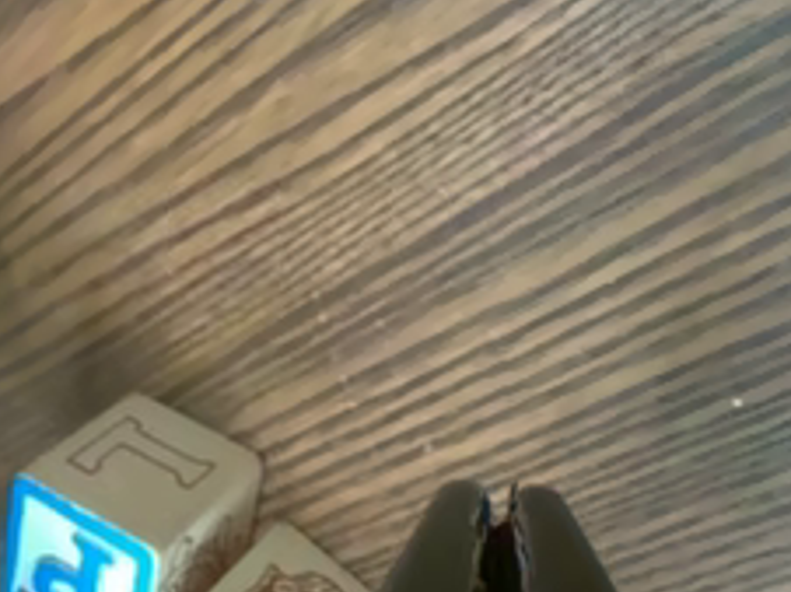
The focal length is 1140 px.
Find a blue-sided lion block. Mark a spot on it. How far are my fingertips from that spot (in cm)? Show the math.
Where the fingertips would meet: at (490, 548), depth ≈ 9.5 cm
Blue-sided lion block: at (134, 502), depth ≈ 18.4 cm
Ahead = object depth − fingertip depth = 18.4 − 9.5 = 8.9 cm
Right of the fingertips ≈ -5.8 cm
Down from the fingertips ≈ 2.6 cm
Total distance = √(ahead² + right² + down²) = √(8.9² + (-5.8)² + 2.6²) = 10.9 cm
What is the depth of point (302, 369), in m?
0.194
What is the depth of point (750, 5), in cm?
15.0
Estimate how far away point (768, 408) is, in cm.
16.3
